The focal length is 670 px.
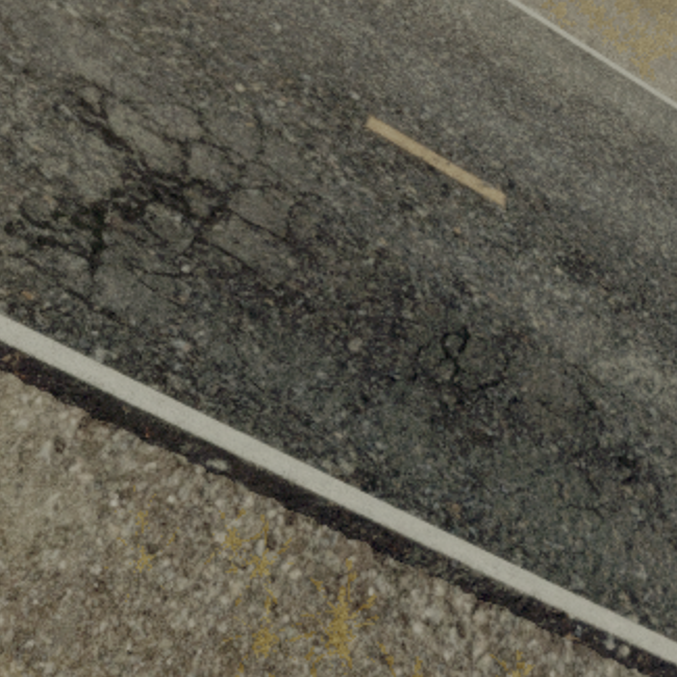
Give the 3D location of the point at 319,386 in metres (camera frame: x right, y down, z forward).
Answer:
(-0.19, 0.36, 5.76)

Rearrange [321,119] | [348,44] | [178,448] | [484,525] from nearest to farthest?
[178,448], [484,525], [321,119], [348,44]

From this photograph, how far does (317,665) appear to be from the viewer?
17.4 ft

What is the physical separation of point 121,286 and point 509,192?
14.7 ft

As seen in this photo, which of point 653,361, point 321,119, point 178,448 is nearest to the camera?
point 178,448

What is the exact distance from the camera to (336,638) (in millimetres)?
5282

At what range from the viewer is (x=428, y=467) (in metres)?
6.04

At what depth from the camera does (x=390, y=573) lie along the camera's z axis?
5.77 meters

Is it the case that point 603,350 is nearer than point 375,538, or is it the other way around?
point 375,538

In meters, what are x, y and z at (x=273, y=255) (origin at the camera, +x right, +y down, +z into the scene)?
(-0.60, -0.77, 5.89)

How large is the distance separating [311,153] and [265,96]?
74 cm

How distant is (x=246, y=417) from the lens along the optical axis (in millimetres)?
5409

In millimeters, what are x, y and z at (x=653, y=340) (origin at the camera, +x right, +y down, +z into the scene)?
(3390, -53, 7769)

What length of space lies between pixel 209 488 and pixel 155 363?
1036 millimetres

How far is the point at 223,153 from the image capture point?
5930mm

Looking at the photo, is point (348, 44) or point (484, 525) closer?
point (484, 525)

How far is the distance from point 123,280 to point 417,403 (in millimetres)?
2777

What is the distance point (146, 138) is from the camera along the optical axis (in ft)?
18.4

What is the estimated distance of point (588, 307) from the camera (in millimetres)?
7477

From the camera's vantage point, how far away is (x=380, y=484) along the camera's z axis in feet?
19.0

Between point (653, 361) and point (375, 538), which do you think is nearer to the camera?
point (375, 538)

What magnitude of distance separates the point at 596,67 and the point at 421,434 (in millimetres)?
6369

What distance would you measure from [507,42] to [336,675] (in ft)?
24.4
